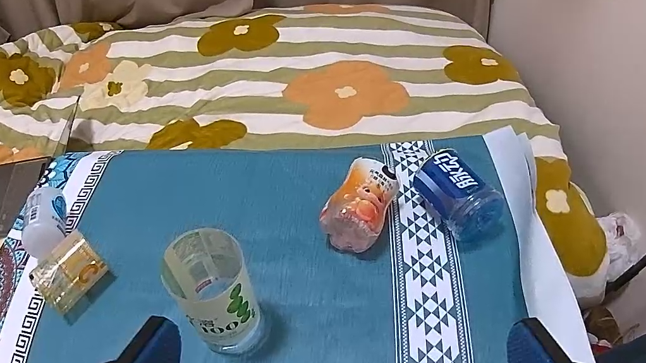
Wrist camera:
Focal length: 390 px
In a left-to-right scan of the image, is the cup met before or after the midpoint?
Answer:
before
If you swept your eyes down from the top edge of the picture, which of the blue bottle at column 471, row 209 or the cup would you come to first?
Answer:
the blue bottle
If you cropped inward from the left edge of this photo, which would be cut off first, the cup or the blue bottle at column 471, row 209?
Answer:
the cup
Would the blue bottle at column 471, row 209 get closer to the centre if the camera's view shifted right?
Answer:
yes
